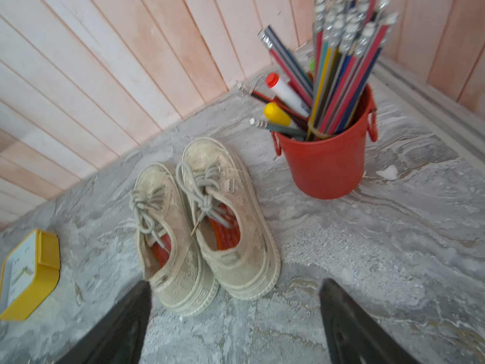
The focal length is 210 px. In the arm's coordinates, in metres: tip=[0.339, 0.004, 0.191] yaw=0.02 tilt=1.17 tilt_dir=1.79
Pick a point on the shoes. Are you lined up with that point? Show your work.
Shoes: pixel (208, 221)
Spot straight below the gripper: (310, 325)
Gap right in the image ≈ -0.091 m
Gap up in the image ≈ 0.096 m
Image right, in the arm's axes = (cos(yaw), sin(yaw)) = (cos(0.02), sin(0.02)) = (1.000, 0.020)
Image up, in the arm's axes = (-sin(yaw), cos(yaw)) = (-0.020, 1.000)
Move = gap right * image right + gap up * image up = -0.091 * (1.000, 0.020) + 0.096 * (-0.020, 1.000) = (-0.093, 0.094) m
Goal = tip + move = (0.339, 0.004) + (-0.093, 0.094) = (0.246, 0.098) m
Distance to move = sqrt((-0.093)^2 + 0.094^2) = 0.132 m
Lined up (within 0.02 m)? 0.132 >= 0.02, so no
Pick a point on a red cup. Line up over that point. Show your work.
Red cup: pixel (329, 167)
Spot straight below the gripper: (310, 325)
Gap right in the image ≈ 0.056 m
Gap up in the image ≈ 0.120 m
Image right, in the arm's axes = (cos(yaw), sin(yaw)) = (cos(0.02), sin(0.02)) = (1.000, 0.020)
Image up, in the arm's axes = (-sin(yaw), cos(yaw)) = (-0.020, 1.000)
Move = gap right * image right + gap up * image up = 0.056 * (1.000, 0.020) + 0.120 * (-0.020, 1.000) = (0.054, 0.121) m
Goal = tip + move = (0.339, 0.004) + (0.054, 0.121) = (0.393, 0.125) m
Distance to move = sqrt(0.054^2 + 0.121^2) = 0.133 m
Lined up before the move (within 0.02 m)? 0.133 >= 0.02, so no
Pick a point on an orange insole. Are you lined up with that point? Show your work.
Orange insole: pixel (224, 235)
Spot straight below the gripper: (310, 325)
Gap right in the image ≈ -0.074 m
Gap up in the image ≈ 0.081 m
Image right, in the arm's axes = (cos(yaw), sin(yaw)) = (cos(0.02), sin(0.02)) = (1.000, 0.020)
Image up, in the arm's axes = (-sin(yaw), cos(yaw)) = (-0.020, 1.000)
Move = gap right * image right + gap up * image up = -0.074 * (1.000, 0.020) + 0.081 * (-0.020, 1.000) = (-0.076, 0.080) m
Goal = tip + move = (0.339, 0.004) + (-0.076, 0.080) = (0.263, 0.084) m
Distance to move = sqrt((-0.076)^2 + 0.080^2) = 0.110 m
Lined up (within 0.02 m)? 0.110 >= 0.02, so no
